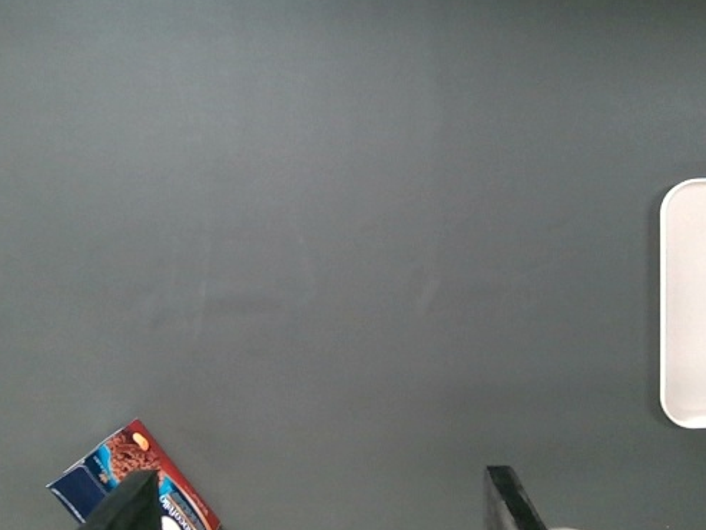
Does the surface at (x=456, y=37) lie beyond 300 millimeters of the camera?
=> Yep.
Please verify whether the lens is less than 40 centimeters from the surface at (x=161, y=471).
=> Nope.
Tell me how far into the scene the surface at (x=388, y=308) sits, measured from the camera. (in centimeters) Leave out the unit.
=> 60.3
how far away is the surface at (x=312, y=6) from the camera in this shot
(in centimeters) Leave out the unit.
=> 58.7
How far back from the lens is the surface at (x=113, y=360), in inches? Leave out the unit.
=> 24.4
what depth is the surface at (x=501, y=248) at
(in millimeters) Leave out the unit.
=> 594
